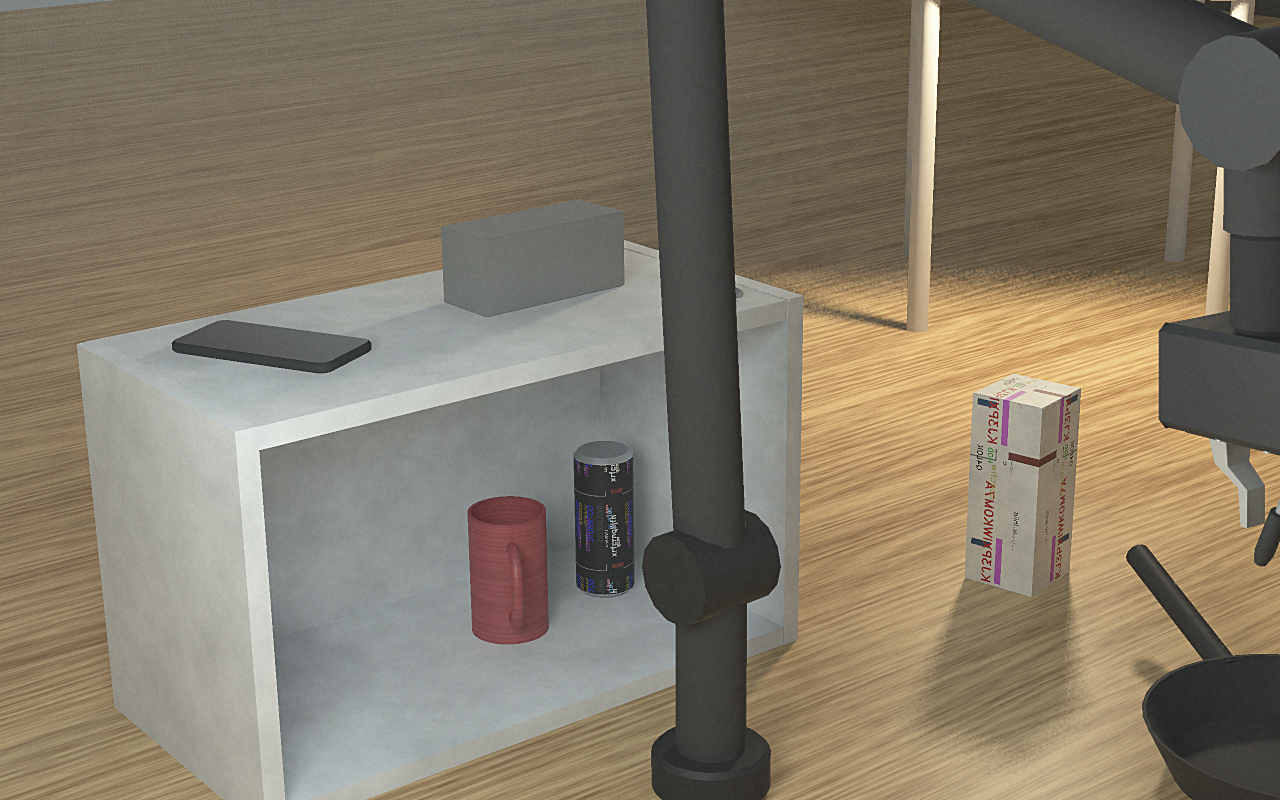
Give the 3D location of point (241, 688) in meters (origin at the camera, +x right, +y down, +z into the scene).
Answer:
(-0.286, 0.207, 1.461)

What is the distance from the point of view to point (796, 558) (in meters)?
1.757

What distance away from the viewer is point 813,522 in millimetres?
2039

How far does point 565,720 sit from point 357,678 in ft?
0.597

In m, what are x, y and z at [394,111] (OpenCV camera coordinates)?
(-0.498, -0.586, 4.130)

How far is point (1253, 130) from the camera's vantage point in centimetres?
102.4

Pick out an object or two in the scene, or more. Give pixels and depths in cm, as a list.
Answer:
- phone (272, 346): 153.7 cm
- box (532, 257): 164.8 cm

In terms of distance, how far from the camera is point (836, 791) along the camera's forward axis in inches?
60.42

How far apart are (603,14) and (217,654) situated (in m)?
4.099

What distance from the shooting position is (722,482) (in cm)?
144.1

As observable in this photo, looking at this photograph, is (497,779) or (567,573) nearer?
(497,779)

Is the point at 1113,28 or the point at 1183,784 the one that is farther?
the point at 1183,784

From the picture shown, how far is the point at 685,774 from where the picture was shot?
1496 millimetres

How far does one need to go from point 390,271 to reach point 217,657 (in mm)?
1524

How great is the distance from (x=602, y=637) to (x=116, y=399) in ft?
1.543

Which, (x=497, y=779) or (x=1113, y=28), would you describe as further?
(x=497, y=779)

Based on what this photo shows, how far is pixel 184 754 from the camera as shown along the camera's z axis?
1.575 metres

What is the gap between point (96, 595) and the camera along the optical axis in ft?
6.193
